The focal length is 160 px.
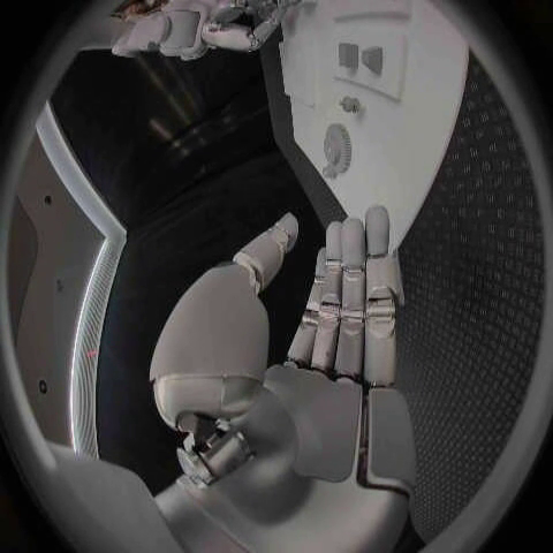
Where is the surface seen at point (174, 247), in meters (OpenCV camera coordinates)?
(-0.814, -0.192, 1.085)

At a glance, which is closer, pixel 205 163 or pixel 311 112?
pixel 311 112

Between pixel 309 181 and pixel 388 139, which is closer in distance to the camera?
pixel 388 139

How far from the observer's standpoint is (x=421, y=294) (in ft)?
0.433

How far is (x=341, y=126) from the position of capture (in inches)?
6.76

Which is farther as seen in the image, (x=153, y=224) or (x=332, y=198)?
(x=153, y=224)

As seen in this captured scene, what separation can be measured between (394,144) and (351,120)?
0.074 meters

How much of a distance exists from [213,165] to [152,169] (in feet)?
1.824

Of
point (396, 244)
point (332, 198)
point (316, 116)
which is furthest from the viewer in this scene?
point (332, 198)

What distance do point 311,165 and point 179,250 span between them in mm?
1103

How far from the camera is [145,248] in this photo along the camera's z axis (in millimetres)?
1129

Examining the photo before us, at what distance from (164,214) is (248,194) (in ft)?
2.761

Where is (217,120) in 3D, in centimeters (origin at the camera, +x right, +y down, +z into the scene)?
(-46.4, -95.7, 92.8)

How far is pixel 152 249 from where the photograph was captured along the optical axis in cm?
111.2

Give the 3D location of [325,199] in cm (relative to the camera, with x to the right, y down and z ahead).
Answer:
(10.8, -14.4, 34.1)

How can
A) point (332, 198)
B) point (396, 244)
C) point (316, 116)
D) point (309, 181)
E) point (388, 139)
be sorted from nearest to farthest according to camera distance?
point (388, 139) → point (396, 244) → point (316, 116) → point (332, 198) → point (309, 181)

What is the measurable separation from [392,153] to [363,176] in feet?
0.201

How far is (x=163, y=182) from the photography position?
3.641ft

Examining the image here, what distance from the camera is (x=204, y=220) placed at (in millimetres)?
1129

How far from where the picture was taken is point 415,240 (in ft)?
0.405

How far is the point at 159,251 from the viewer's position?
109.1 cm

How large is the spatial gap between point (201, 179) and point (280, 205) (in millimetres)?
792

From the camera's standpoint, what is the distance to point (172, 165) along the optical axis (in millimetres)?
1046
